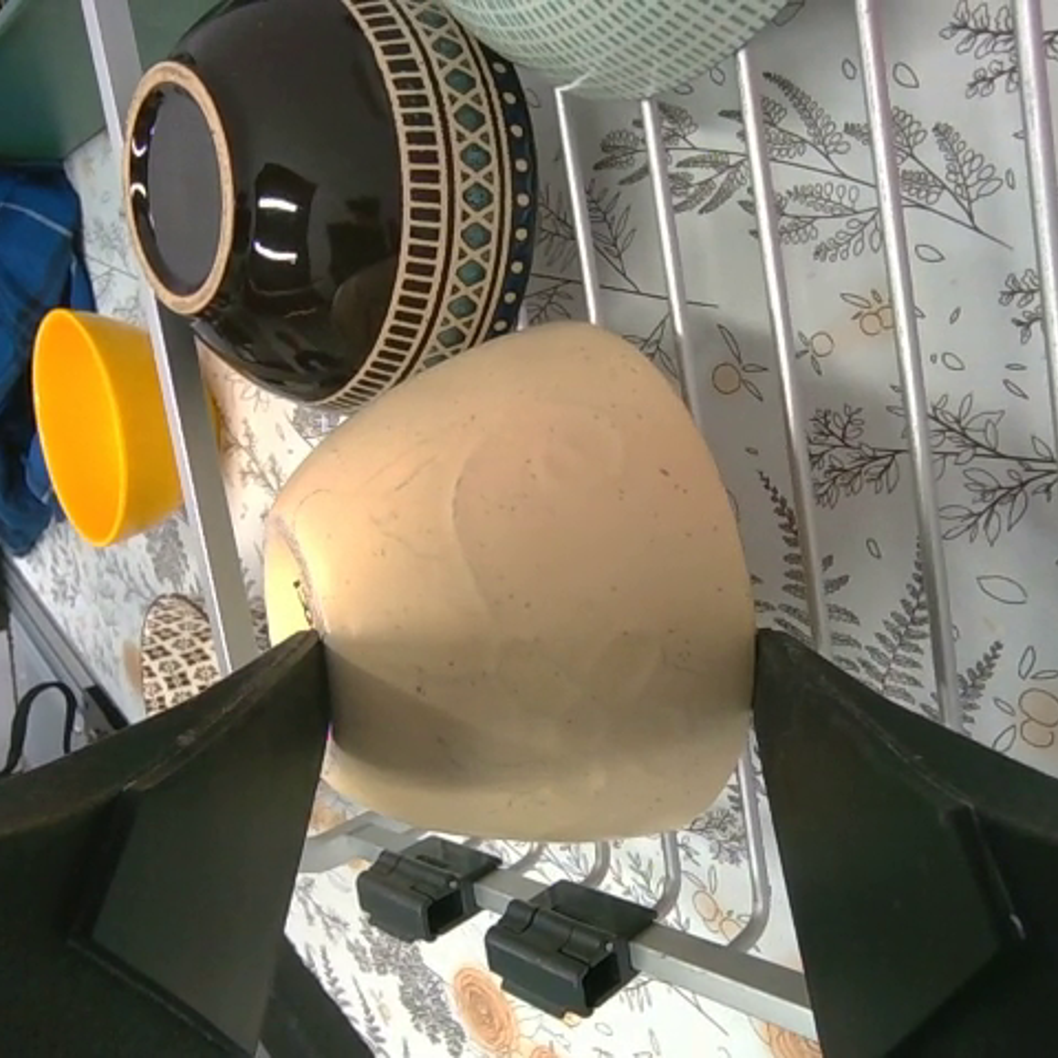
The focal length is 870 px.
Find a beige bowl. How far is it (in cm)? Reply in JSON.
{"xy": [510, 549], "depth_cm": 13.2}
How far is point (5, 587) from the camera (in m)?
0.804
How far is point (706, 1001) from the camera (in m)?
0.273
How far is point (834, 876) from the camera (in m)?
0.106
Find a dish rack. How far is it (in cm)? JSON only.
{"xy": [730, 975], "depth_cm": 17.3}
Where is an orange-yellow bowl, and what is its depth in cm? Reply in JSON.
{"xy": [98, 468], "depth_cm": 44.7}
